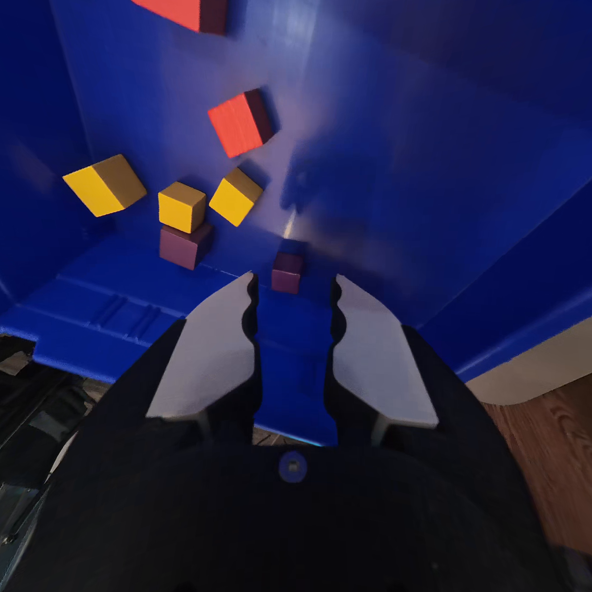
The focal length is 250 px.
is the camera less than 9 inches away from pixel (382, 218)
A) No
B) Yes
B
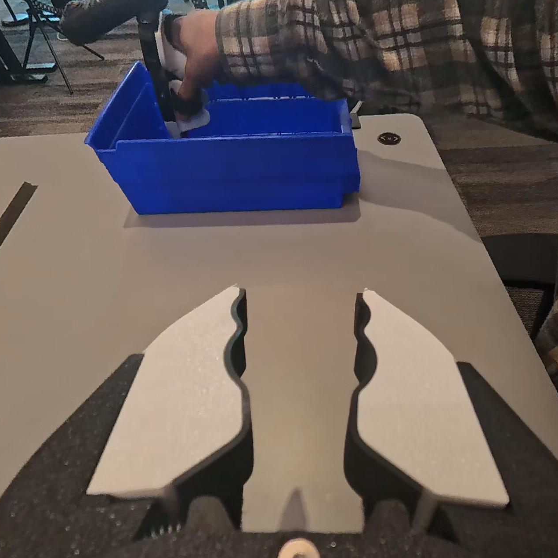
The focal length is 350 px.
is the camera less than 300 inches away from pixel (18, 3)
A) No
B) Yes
B
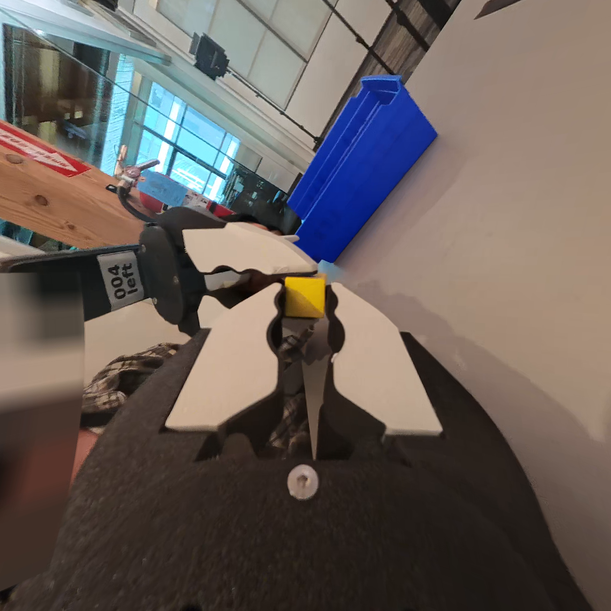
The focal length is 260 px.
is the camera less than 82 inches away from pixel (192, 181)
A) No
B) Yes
A
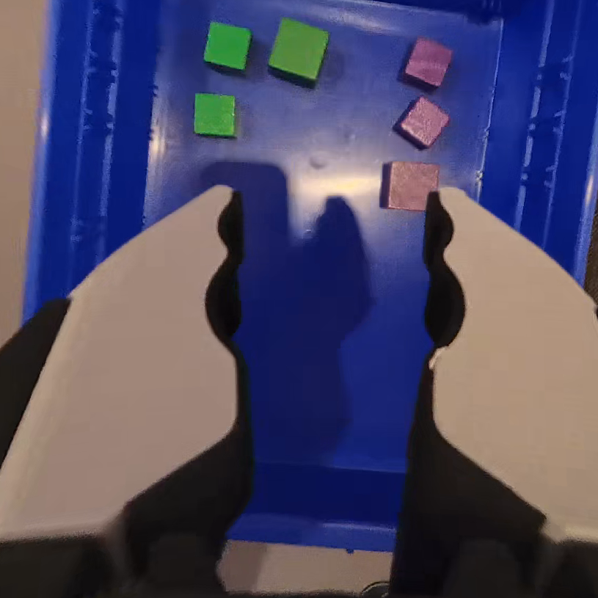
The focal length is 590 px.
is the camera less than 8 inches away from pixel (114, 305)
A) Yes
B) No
A
